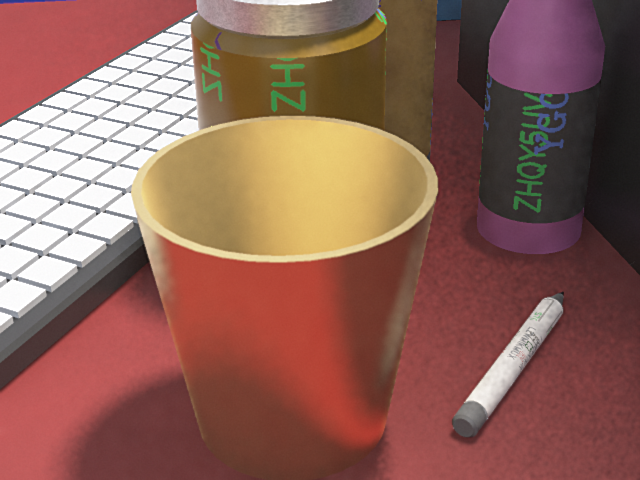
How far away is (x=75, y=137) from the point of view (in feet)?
1.72

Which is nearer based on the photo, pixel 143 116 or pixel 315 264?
pixel 315 264

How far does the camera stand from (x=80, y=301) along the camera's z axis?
0.42 m

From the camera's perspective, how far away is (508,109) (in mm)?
433

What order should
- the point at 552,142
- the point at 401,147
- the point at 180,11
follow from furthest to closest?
the point at 180,11, the point at 552,142, the point at 401,147

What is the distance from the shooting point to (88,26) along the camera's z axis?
2.302 feet

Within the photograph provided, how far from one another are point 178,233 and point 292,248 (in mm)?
46

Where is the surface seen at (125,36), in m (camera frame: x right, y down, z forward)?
(-0.122, -0.128, 0.685)

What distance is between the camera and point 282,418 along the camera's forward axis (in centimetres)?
32.7

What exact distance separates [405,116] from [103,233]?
140 mm

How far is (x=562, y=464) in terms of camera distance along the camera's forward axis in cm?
35.2

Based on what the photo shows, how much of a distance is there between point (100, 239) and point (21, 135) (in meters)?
0.11

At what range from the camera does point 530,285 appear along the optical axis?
1.444 ft

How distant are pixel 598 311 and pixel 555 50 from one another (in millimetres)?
102

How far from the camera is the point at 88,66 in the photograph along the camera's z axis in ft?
2.11

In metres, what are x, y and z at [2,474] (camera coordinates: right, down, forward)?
(-0.102, 0.075, 0.351)

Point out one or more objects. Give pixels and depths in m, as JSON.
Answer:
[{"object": "cup", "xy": [292, 320], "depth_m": 0.301}]

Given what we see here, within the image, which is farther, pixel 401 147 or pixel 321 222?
pixel 321 222
